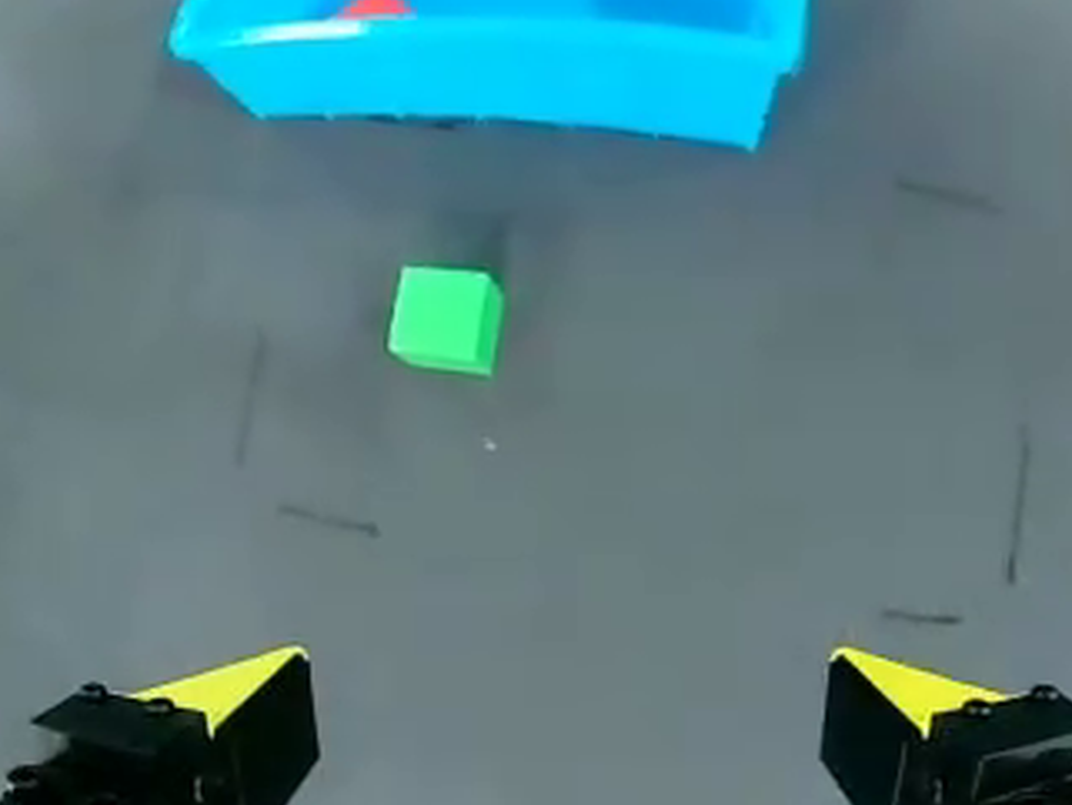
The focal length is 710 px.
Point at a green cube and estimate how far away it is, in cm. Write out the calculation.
Location: (449, 308)
Opposite edges: (438, 370), (455, 271)
Size in pixels = sqrt((455 - 438)^2 + (370 - 271)^2) = 100 px
Actual size: about 3.3 cm
Distance = focal length * actual size / size in pixels = 710 * 3.3 / 100 = 23.4 cm
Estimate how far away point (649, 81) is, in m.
0.216
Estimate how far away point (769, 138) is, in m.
0.253
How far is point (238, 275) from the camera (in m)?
0.267
